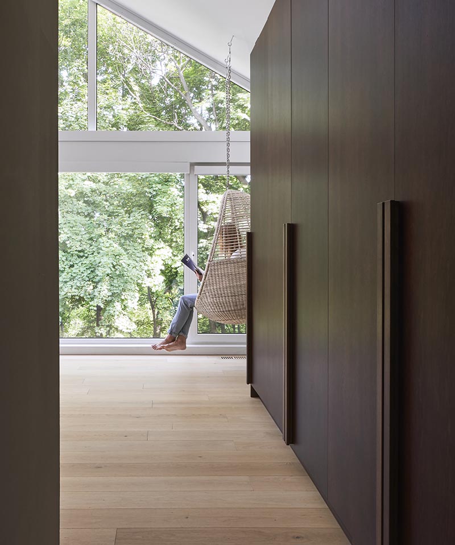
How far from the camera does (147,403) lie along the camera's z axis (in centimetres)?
354

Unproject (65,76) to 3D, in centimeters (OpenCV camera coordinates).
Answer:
(-152, -184, 553)

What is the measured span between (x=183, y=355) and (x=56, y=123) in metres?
4.15

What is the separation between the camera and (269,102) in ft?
9.84

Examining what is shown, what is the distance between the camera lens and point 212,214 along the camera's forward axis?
18.1 feet

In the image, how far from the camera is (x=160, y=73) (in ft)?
18.3

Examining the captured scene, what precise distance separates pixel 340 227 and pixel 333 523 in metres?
0.96

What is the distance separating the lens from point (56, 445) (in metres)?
1.35

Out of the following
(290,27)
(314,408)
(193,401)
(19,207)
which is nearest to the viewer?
(19,207)

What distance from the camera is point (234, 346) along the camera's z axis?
5.43 meters

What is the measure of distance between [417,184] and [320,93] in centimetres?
92

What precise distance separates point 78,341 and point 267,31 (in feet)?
11.4

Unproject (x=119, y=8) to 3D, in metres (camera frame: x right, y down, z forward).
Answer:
(-1.02, -2.48, 5.55)

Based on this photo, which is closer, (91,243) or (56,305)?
(56,305)

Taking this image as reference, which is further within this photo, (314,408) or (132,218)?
(132,218)

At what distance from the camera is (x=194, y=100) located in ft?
18.2

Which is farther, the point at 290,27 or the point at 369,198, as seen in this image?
the point at 290,27

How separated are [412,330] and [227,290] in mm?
3101

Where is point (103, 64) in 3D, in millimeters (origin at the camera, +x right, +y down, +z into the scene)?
(-1173, -1963, 5566)

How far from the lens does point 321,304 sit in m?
2.01

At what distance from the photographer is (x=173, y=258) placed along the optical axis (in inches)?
218

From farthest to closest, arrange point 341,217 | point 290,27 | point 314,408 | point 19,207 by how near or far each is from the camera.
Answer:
point 290,27, point 314,408, point 341,217, point 19,207

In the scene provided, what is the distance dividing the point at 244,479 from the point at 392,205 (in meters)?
1.41
